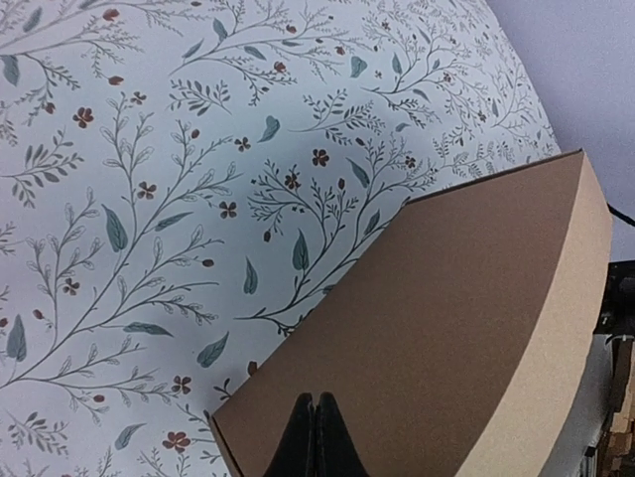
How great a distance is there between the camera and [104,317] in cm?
19.6

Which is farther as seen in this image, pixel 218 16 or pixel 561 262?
pixel 218 16

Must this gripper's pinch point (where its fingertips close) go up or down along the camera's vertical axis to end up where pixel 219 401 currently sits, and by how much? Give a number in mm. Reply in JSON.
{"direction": "down", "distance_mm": 71}

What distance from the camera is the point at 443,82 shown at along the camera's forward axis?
384 mm

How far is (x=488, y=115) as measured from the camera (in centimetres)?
42.3

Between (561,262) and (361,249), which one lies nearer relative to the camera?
(561,262)

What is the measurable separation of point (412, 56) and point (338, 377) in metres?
0.372

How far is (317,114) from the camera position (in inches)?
11.51

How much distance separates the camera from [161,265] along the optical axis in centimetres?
21.9

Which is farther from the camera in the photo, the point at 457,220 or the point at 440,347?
the point at 457,220

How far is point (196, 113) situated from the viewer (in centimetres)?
24.4

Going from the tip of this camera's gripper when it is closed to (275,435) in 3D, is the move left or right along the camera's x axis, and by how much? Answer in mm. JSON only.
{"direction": "left", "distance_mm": 20}

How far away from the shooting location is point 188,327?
221mm

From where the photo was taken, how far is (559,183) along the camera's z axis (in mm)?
159

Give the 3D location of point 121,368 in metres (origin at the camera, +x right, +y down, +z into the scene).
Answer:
(-0.133, 0.093, 0.195)

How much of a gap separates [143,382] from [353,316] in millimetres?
153

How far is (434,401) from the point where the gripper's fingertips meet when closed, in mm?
48

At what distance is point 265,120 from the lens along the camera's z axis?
0.269 meters

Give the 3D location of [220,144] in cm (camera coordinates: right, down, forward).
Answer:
(-7.2, -6.8, 25.0)

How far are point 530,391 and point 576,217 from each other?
9.2 centimetres

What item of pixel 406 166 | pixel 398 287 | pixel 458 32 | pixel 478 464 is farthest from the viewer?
pixel 458 32

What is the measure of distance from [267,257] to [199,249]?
0.051 m

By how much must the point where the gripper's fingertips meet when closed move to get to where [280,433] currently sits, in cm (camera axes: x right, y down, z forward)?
(-1.8, 5.0, 6.0)

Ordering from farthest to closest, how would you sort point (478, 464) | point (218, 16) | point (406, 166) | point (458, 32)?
point (458, 32) → point (406, 166) → point (218, 16) → point (478, 464)

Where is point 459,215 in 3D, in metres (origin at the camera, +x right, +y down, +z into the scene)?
(0.101, -0.012, 0.220)

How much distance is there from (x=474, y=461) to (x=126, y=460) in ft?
0.762

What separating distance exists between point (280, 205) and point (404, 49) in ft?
0.864
